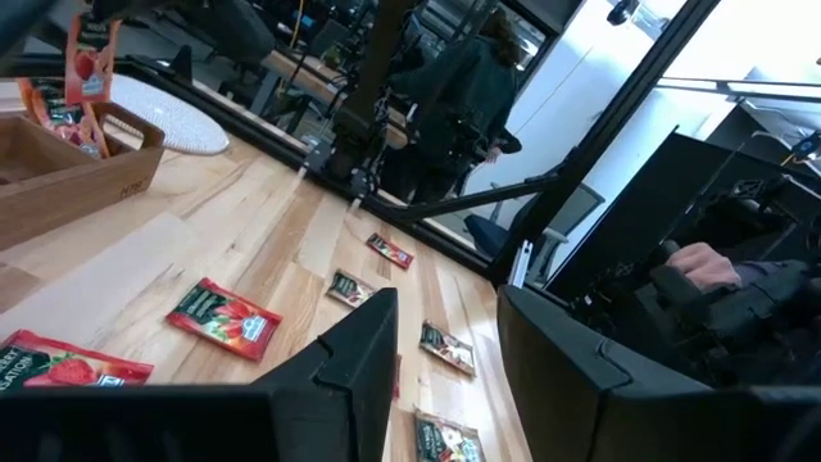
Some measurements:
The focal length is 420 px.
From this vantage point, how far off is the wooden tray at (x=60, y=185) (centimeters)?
29.4 centimetres
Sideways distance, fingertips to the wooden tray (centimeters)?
left by 26.3 centimetres
